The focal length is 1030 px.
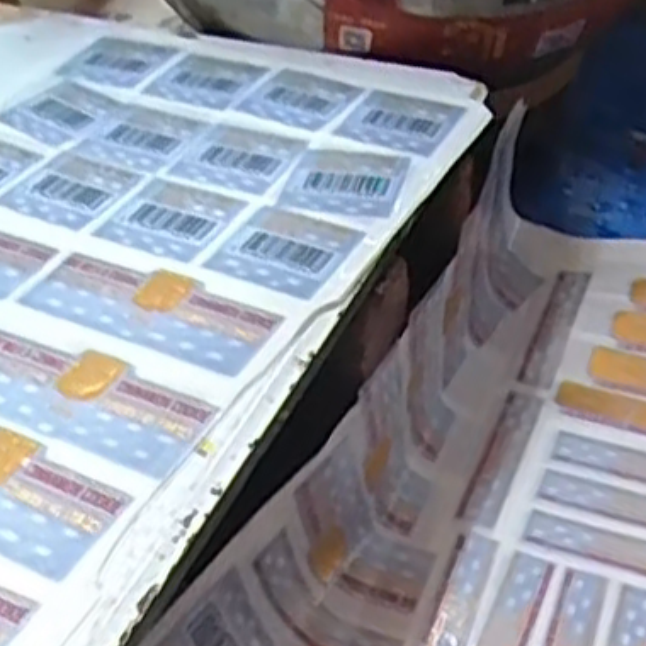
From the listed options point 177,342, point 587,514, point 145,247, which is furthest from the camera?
point 587,514

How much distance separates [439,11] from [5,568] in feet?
1.002

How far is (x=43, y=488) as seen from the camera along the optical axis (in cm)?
31.9

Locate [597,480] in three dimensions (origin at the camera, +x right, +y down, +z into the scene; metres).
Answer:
(0.125, 0.072, 0.464)

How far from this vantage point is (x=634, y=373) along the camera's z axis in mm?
508

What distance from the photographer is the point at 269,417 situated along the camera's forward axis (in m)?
0.333

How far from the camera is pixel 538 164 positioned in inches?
23.56

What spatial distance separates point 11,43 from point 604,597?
393 mm

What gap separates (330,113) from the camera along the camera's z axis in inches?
17.95

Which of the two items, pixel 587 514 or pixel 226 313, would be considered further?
pixel 587 514

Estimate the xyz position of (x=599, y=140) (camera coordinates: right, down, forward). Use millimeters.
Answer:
(183, -121, 670)

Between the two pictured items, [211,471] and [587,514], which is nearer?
[211,471]

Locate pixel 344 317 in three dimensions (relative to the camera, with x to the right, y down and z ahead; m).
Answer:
(0.008, -0.002, 0.368)

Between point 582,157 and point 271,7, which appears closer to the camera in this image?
point 271,7

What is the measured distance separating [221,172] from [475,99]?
11.7 centimetres

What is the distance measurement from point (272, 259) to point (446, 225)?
0.277 feet

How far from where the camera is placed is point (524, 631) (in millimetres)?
408

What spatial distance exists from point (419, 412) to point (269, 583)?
115 mm

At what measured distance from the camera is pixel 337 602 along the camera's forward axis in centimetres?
42.2

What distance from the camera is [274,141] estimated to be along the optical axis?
443mm

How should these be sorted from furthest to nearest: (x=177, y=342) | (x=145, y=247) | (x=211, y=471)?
1. (x=145, y=247)
2. (x=177, y=342)
3. (x=211, y=471)

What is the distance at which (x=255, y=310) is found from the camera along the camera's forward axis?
1.203ft

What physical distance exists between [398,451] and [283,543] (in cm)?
8.3
